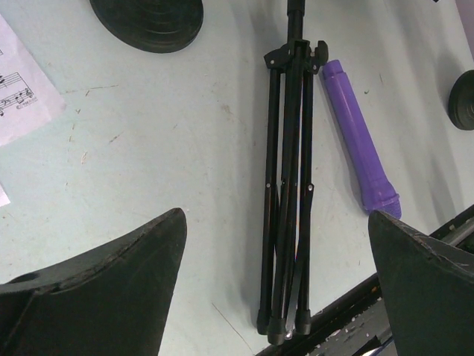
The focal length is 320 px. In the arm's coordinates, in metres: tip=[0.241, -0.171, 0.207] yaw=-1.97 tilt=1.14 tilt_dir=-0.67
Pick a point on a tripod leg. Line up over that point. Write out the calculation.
Tripod leg: at (270, 208)
Spot straight below the gripper: (175, 228)
Gap right in the image: about 0.097 m
Gap up in the image: about 0.022 m
Image right, in the arm's axes = (cos(yaw), sin(yaw)) = (cos(-1.97), sin(-1.97)) = (-0.389, -0.921)
Image up, in the arm's axes = (-sin(yaw), cos(yaw)) = (0.921, -0.389)
Move = gap right * image right + gap up * image up = 0.097 * (-0.389, -0.921) + 0.022 * (0.921, -0.389) = (-0.017, -0.098) m
New position = tip + move = (0.241, -0.171) + (-0.017, -0.098) = (0.224, -0.269) m
Length of the move = sqrt((-0.017)^2 + (-0.098)^2) = 0.099 m
Lined up to begin with (within 0.02 m)? 0.099 >= 0.02, so no
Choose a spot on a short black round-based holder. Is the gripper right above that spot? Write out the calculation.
Short black round-based holder: at (154, 23)
Spot straight below the gripper: (175, 228)
Gap right in the image: about -0.036 m
Gap up in the image: about 0.202 m
Image right, in the arm's axes = (cos(yaw), sin(yaw)) = (cos(-1.97), sin(-1.97)) = (-0.389, -0.921)
Image up, in the arm's axes = (-sin(yaw), cos(yaw)) = (0.921, -0.389)
Move = gap right * image right + gap up * image up = -0.036 * (-0.389, -0.921) + 0.202 * (0.921, -0.389) = (0.200, -0.045) m
New position = tip + move = (0.241, -0.171) + (0.200, -0.045) = (0.441, -0.216) m
Length of the move = sqrt(0.200^2 + (-0.045)^2) = 0.205 m
Lined up (within 0.02 m)? 0.205 >= 0.02, so no
